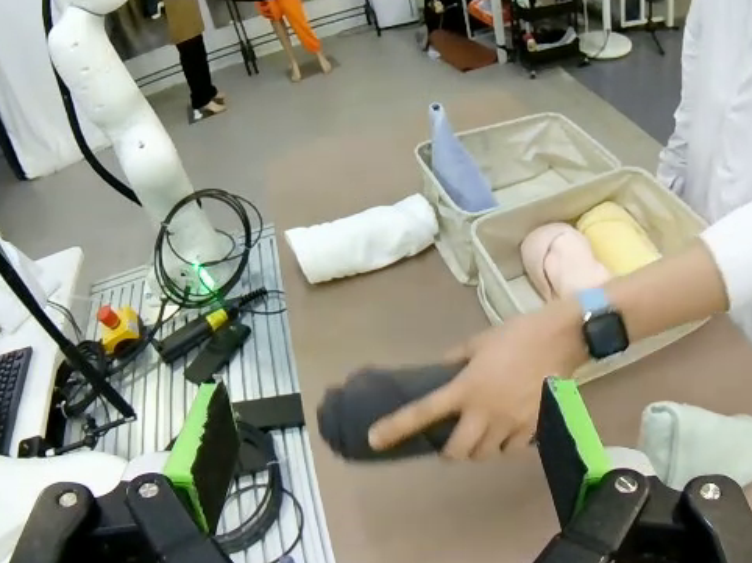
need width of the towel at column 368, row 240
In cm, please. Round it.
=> Roughly 9 centimeters
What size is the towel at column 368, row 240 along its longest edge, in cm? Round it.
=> Roughly 23 centimeters
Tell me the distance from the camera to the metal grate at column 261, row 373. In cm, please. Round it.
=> Roughly 98 centimeters
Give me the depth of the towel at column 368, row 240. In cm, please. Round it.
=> Roughly 88 centimeters
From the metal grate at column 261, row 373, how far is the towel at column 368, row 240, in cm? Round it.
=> Roughly 33 centimeters
